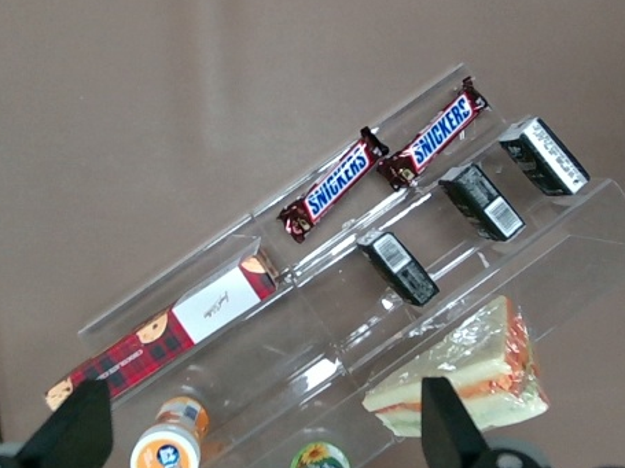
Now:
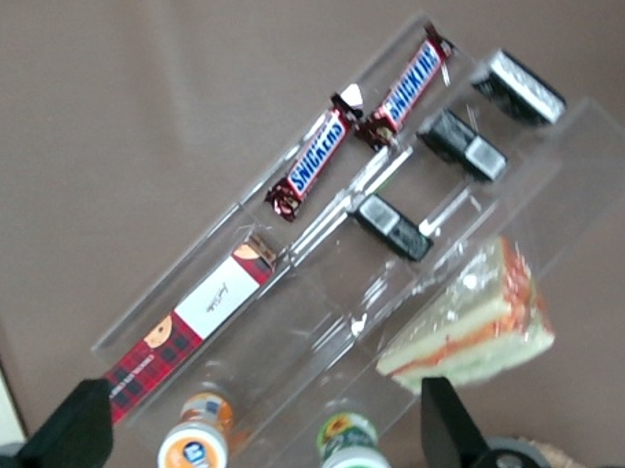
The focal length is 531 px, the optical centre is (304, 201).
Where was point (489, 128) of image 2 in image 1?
[506, 188]
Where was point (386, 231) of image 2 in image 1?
[395, 270]
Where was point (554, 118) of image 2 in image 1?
[574, 191]
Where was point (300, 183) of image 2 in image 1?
[315, 206]
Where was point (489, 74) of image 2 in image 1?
[520, 137]
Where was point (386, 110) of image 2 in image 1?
[412, 152]
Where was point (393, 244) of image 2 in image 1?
[400, 285]
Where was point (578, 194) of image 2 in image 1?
[581, 267]
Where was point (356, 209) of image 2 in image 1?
[370, 243]
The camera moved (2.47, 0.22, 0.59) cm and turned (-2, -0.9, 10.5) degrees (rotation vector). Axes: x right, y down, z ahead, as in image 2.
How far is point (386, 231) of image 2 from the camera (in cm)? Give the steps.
Match in image 1: (395, 270)
Lens distortion: small
Without the rotation = (395, 270) rotated by (2, 0.9, -10.5) degrees = (413, 233)
Parallax in x = 413 - 386 = 27 px
Pixels from centre = 413 - 304 = 109 px
Depth = (focal length * move right - pixels from centre * move ahead) / parallax = (531 * 2.47 - 109 * 0.59) / 27 = (1311.57 - 64.31) / 27 = 1247.26 / 27 = 46.2 cm
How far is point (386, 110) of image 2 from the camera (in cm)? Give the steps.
Match in image 1: (412, 152)
Lens distortion: small
Without the rotation = (412, 152) rotated by (2, 0.9, -10.5) degrees = (409, 113)
Parallax in x = 409 - 386 = 23 px
Pixels from centre = 409 - 304 = 105 px
Depth = (focal length * move right - pixels from centre * move ahead) / parallax = (531 * 2.47 - 105 * 0.59) / 23 = (1311.57 - 61.95) / 23 = 1249.62 / 23 = 54.3 cm
